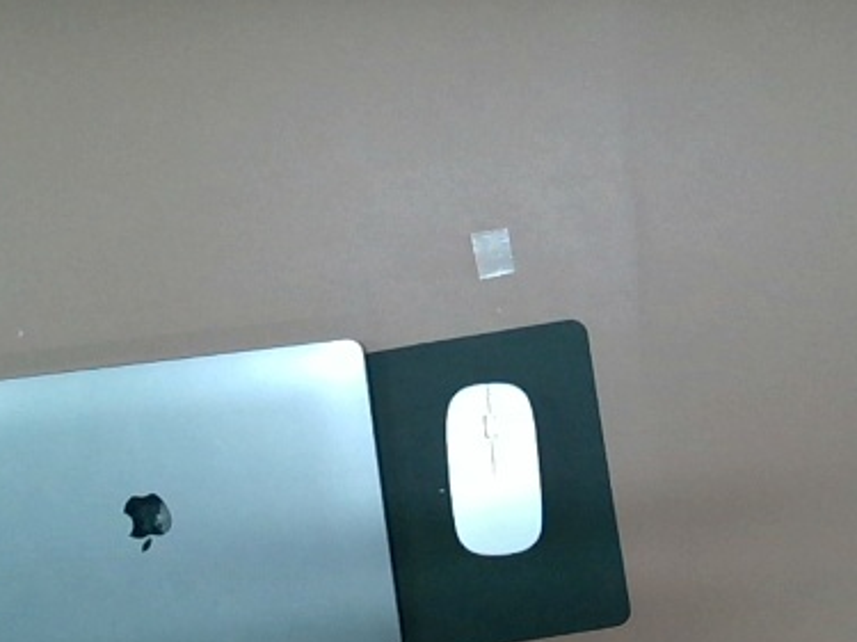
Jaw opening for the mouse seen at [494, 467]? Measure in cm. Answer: 6.0
